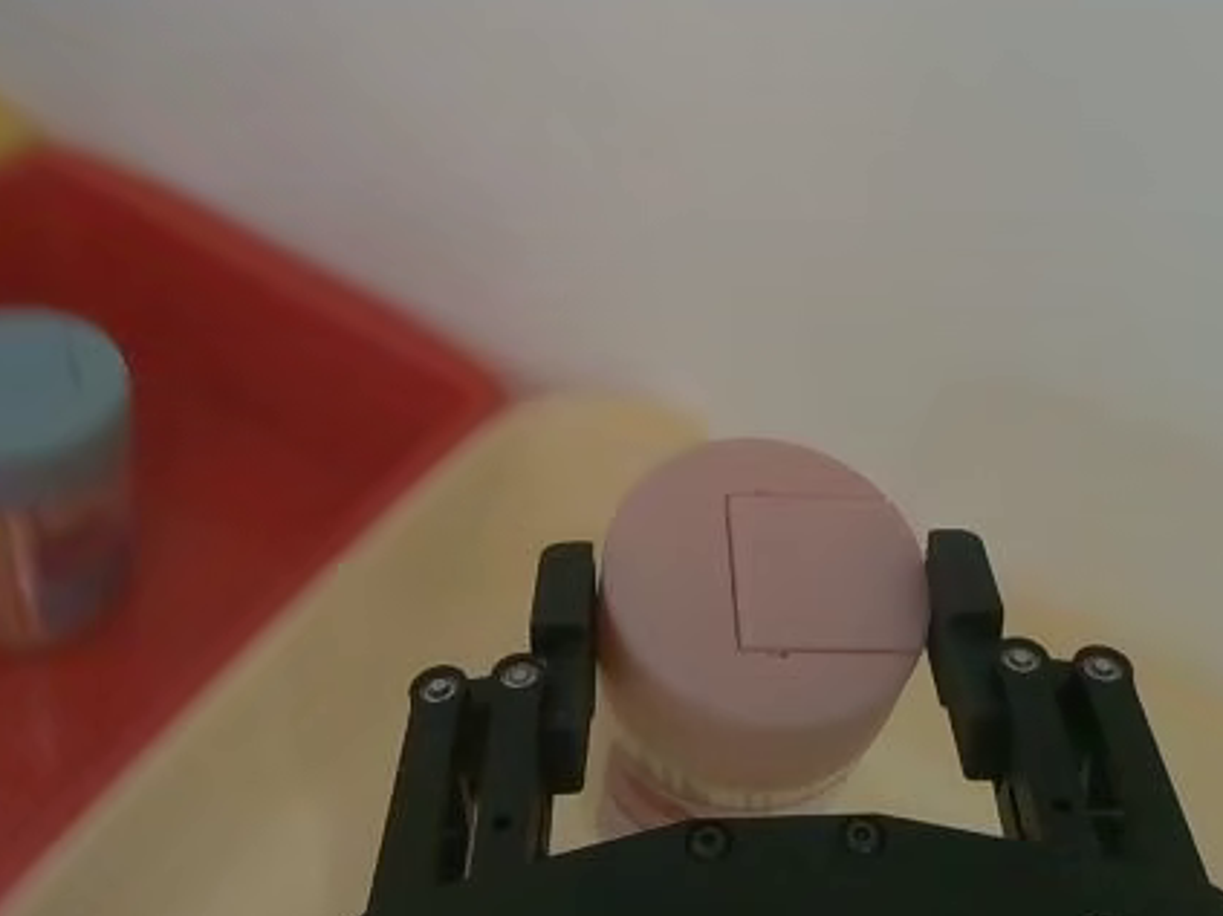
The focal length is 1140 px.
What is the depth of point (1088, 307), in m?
0.272
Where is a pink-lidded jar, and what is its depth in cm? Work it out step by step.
Location: (750, 576)
Edges: (601, 636), (922, 639)
Size in pixels = sqrt((922 - 601)**2 + (639 - 636)**2) = 321 px
Actual size ~ 4.4 cm
Distance = focal length * actual size / size in pixels = 1140 * 4.4 / 321 = 15.6 cm
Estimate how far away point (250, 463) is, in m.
0.355
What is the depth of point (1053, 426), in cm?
29.3
